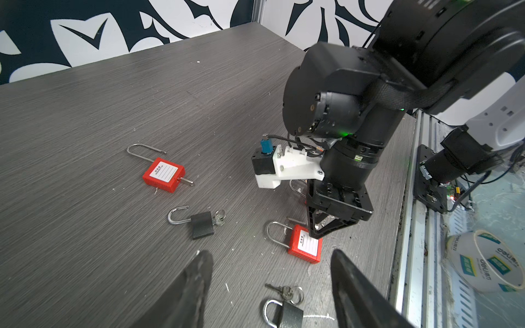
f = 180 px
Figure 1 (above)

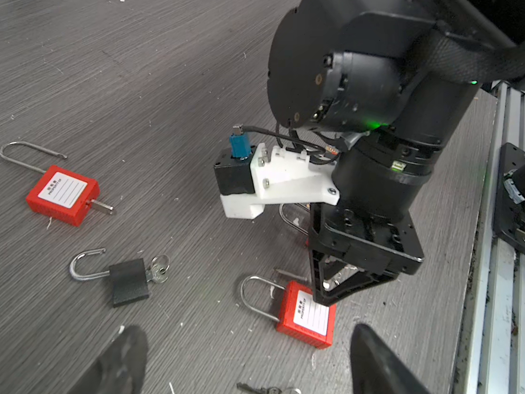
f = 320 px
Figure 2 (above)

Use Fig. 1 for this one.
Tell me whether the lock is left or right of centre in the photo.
left
